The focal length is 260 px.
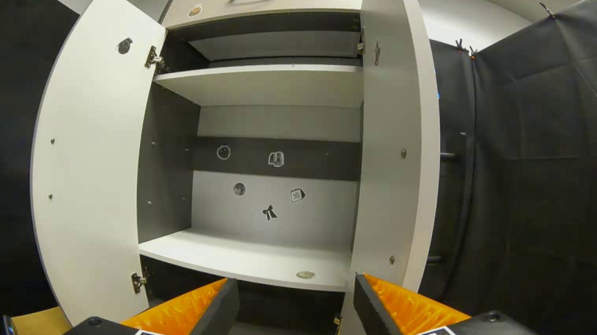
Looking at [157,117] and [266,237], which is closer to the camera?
[157,117]

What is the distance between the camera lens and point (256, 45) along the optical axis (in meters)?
0.636

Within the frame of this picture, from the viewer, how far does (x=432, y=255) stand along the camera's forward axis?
0.971 meters

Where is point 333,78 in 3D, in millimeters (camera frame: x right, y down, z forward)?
(73, -208, 488)

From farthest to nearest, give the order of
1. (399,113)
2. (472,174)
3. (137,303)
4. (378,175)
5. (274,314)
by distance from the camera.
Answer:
(472,174) → (274,314) → (137,303) → (378,175) → (399,113)

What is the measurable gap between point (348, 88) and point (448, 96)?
790mm

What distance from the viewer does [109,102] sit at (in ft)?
1.198

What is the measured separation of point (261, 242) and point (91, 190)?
19.16 inches

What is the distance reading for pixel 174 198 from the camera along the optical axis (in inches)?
26.02

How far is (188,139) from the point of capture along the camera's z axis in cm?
71.4

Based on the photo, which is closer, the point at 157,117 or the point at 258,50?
the point at 157,117

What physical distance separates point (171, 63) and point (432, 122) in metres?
0.632

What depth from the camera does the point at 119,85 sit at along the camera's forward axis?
0.381 m

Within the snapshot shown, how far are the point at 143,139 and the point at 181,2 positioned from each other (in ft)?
1.388

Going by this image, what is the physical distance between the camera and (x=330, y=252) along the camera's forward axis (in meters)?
0.647

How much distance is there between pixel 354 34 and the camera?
1.735 feet

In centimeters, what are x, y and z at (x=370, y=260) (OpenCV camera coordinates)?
(8.6, 12.6, 27.3)

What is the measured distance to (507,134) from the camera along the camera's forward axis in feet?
2.587

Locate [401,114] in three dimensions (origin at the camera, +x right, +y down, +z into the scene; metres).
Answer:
(0.091, -0.053, 0.205)

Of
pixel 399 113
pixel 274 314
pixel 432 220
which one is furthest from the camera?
pixel 274 314

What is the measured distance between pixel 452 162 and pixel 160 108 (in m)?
1.135

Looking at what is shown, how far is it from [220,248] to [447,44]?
1.518m
